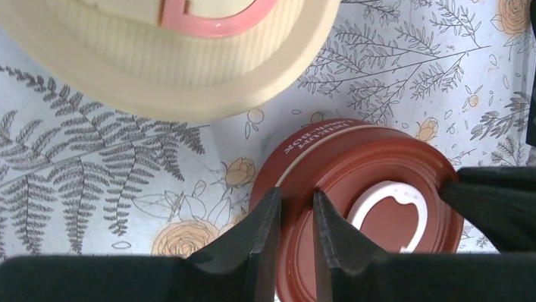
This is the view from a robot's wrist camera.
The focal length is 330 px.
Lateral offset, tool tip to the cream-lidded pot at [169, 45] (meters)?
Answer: 0.043 m left.
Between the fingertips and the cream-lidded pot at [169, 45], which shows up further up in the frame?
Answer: The cream-lidded pot at [169, 45].
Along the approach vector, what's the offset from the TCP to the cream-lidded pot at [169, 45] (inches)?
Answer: 0.7 in.
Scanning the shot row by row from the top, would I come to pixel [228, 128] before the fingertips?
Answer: Yes.
